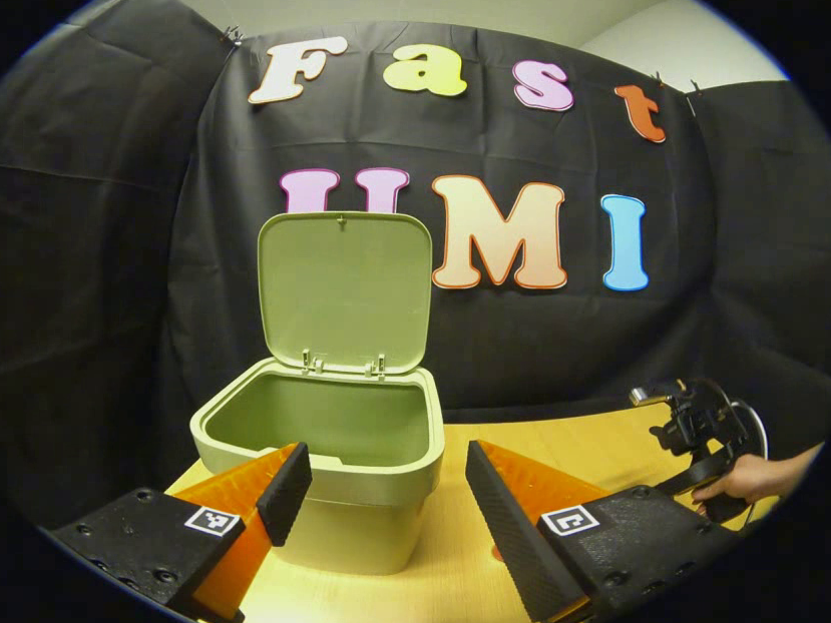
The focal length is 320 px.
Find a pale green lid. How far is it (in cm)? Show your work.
Location: (345, 260)
Opposite edges: (260, 289), (430, 294)
Apparent size = √((430 − 260)² + (294 − 289)²) = 170 px
Actual size ≈ 18.3 cm
Distance = focal length × actual size / apparent size = 320 × 18.3 / 170 = 34.4 cm
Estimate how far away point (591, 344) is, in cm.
70.9
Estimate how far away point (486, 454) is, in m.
0.119
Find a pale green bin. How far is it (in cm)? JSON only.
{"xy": [336, 396], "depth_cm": 34.8}
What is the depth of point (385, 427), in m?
0.356
